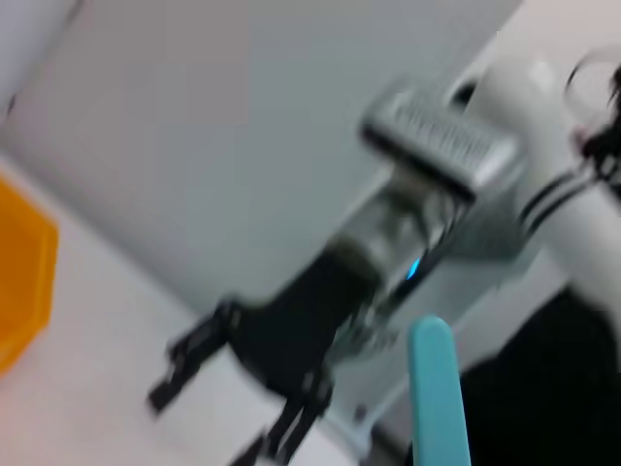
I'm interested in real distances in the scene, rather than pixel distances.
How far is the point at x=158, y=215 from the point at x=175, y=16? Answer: 0.25 meters
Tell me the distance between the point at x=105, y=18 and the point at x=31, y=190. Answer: 0.23 meters
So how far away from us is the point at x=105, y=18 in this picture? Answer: 0.71 meters
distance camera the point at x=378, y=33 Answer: 0.69 meters
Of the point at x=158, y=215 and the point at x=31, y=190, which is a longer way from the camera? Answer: The point at x=158, y=215
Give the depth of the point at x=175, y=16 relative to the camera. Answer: 0.71 meters
